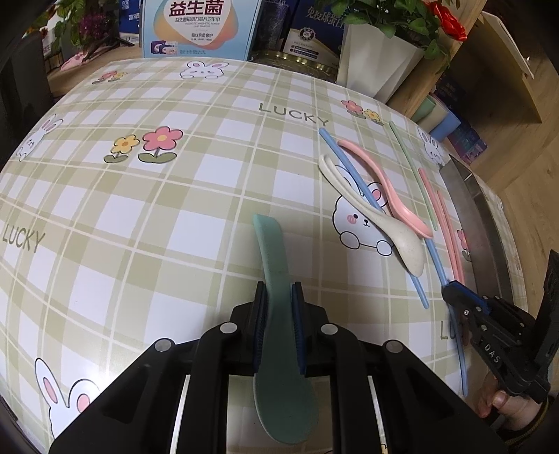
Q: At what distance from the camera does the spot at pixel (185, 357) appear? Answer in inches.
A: Roughly 2.6 in from the viewpoint.
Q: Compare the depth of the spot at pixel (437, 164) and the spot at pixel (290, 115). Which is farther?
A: The spot at pixel (437, 164) is more distant.
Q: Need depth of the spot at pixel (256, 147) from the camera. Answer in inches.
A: Roughly 7.6 in.
